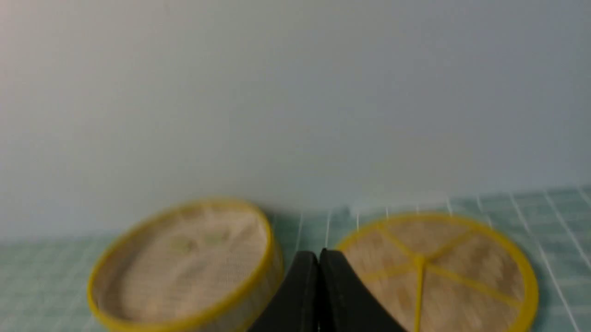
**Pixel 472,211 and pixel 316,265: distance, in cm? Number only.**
56.3

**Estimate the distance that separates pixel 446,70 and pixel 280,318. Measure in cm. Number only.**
50.9

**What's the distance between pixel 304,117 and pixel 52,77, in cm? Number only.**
34.7

